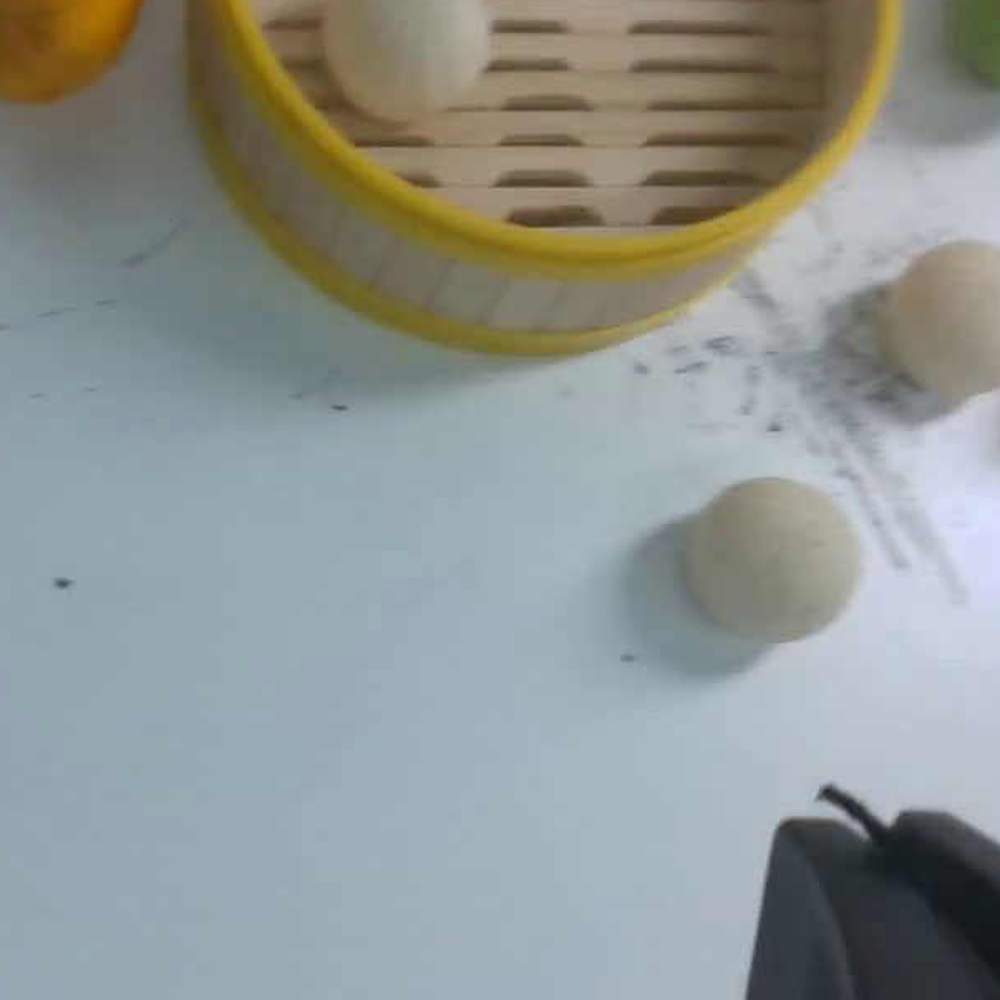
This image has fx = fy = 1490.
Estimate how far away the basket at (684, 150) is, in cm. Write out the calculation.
Real span ≈ 19.9 cm
Edges: (204, 147), (853, 147)
Span in the image = 853 - 204 = 649 px
Distance = focal length · real span / span in the image = 1490 · 19.9 / 649 = 45.7 cm
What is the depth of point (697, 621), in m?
0.48
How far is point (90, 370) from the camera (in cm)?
46.9
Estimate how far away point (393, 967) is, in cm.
42.8
